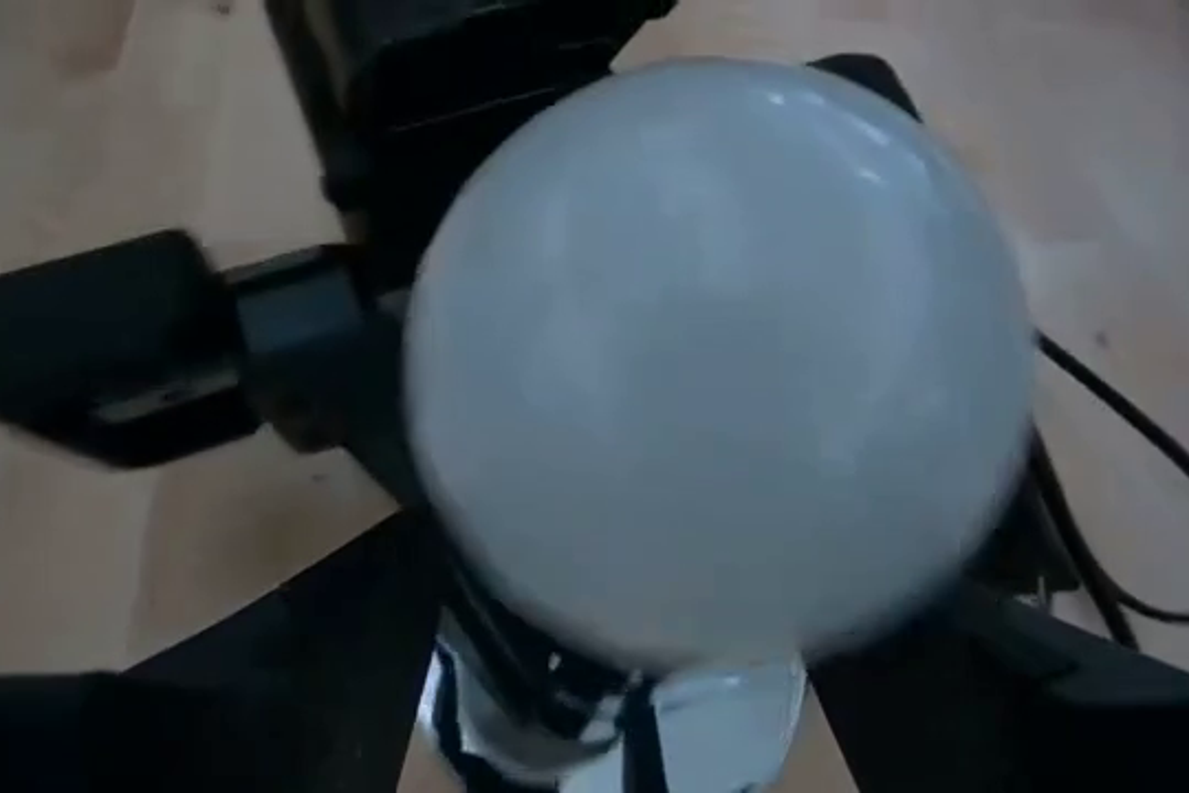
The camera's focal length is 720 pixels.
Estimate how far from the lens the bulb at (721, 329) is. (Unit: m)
0.063m from the camera.
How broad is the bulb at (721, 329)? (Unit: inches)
My estimate is 2.3in.
